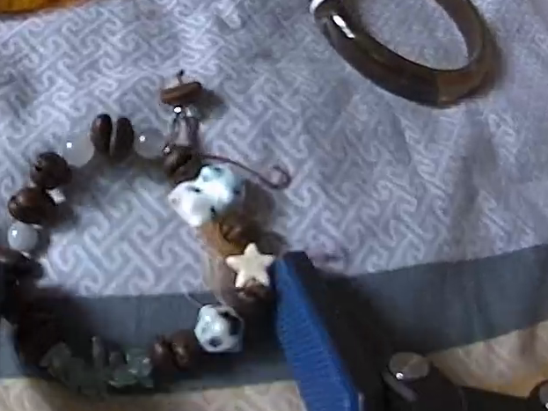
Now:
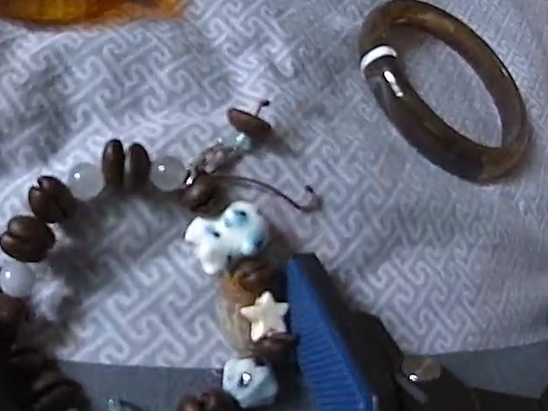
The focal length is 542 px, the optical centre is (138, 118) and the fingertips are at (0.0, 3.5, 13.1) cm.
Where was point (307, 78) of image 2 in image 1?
[254, 27]
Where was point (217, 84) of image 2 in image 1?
[166, 41]
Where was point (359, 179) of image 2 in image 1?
[302, 109]
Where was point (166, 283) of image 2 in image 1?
[133, 215]
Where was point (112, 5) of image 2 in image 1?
out of view
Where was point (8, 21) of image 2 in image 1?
out of view
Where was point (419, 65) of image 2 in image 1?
[374, 3]
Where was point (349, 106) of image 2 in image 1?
[299, 47]
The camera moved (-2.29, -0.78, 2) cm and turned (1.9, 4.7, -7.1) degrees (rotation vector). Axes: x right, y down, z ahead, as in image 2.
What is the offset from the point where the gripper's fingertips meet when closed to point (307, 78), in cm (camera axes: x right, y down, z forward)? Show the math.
In image 1: (254, 27)
Lens distortion: small
Corrected for the turn = (254, 27) rotated by (-1.9, -4.7, 7.1) degrees = (217, 59)
Parallax in x = 217 - 307 = -90 px
Pixels from centre = 217 - 138 = 79 px
Depth = (focal length · move right - pixels from centre · move ahead) / parallax = (542 · (-2.29) - 79 · 2) / (-90) = (-1241.18 - 158) / (-90) = -1399.18 / (-90) = 15.5 cm
Right of the camera = (x - centre x) · depth / focal length = (307 - 138) · 15.5 / 542 = 4.8 cm
Down from the camera = (y - centre y) · depth / focal length = (78 - 118) · 15.5 / 542 = -1.1 cm
Offset = (right, down, depth) - fingertips = (4.8, -1.1, 15.5) - (0.0, 3.5, 13.1) = (4.8, -4.6, 2.4) cm
Between the fingers? no
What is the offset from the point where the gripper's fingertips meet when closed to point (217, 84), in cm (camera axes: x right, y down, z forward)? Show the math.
In image 1: (166, 41)
Lens distortion: small
Corrected for the turn = (166, 41) rotated by (-1.9, -4.7, 7.1) degrees = (130, 61)
Parallax in x = 130 - 217 = -87 px
Pixels from centre = 130 - 138 = -8 px
Depth = (focal length · move right - pixels from centre · move ahead) / parallax = (542 · (-2.29) - (-8) · 2) / (-87) = (-1241.18 - (-16)) / (-87) = -1225.18 / (-87) = 14.1 cm
Right of the camera = (x - centre x) · depth / focal length = (217 - 138) · 14.1 / 542 = 2.1 cm
Down from the camera = (y - centre y) · depth / focal length = (84 - 118) · 14.1 / 542 = -0.9 cm
Offset = (right, down, depth) - fingertips = (2.1, -0.9, 14.1) - (0.0, 3.5, 13.1) = (2.1, -4.4, 1.0) cm
Between the fingers? no
